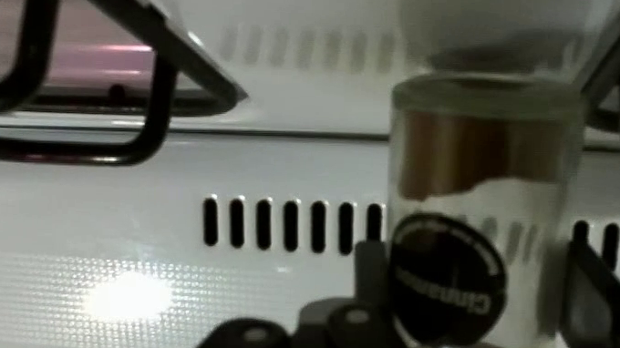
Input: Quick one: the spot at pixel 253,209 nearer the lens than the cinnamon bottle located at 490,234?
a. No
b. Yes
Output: a
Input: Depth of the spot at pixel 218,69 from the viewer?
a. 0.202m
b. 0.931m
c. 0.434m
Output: a
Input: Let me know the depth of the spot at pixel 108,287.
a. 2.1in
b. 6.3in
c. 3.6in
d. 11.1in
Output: d
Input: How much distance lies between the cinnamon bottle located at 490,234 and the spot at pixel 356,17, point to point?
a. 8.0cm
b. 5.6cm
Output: b
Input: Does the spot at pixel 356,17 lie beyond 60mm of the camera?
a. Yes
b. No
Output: a
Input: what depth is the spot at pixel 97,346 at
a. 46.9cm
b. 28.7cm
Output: b
